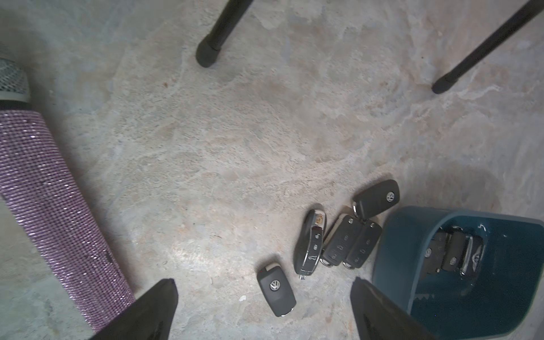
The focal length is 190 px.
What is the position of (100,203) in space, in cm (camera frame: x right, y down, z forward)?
(-15.7, 2.2, 18.2)

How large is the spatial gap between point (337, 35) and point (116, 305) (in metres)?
0.339

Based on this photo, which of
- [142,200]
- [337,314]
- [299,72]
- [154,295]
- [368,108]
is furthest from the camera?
[337,314]

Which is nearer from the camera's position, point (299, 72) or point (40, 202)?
point (40, 202)

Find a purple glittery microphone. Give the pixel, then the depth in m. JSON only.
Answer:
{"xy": [53, 206], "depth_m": 0.145}

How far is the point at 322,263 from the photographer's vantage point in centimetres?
24.4

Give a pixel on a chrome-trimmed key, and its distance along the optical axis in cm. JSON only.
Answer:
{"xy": [310, 244], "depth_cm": 22.4}

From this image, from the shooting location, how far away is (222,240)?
8.53 inches

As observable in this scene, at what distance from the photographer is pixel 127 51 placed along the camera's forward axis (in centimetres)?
17.1

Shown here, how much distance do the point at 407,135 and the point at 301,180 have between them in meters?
0.164

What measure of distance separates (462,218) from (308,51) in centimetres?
33.4

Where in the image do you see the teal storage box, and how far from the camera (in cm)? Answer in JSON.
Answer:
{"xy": [412, 235], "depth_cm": 22.5}

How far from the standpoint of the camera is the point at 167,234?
20.1 centimetres

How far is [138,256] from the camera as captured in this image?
19.7cm

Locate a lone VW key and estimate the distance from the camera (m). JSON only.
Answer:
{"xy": [276, 289], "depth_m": 0.224}

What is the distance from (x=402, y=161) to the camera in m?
0.263

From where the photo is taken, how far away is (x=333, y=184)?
0.242m

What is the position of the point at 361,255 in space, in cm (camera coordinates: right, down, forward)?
(12.6, 9.5, 24.8)

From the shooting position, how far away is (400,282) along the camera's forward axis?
0.224m

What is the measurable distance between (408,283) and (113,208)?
0.322 m
